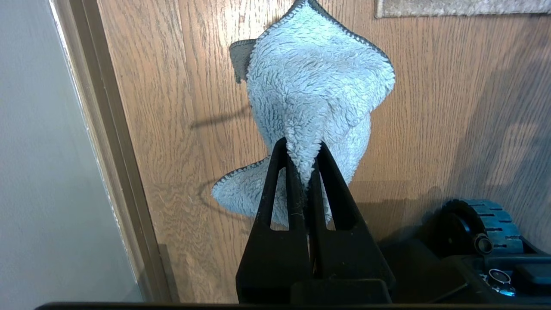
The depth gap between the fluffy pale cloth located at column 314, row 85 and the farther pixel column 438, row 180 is 0.394m.
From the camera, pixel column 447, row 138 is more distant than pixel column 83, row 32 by 0.114m.
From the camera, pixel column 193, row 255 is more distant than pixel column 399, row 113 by 0.129m.
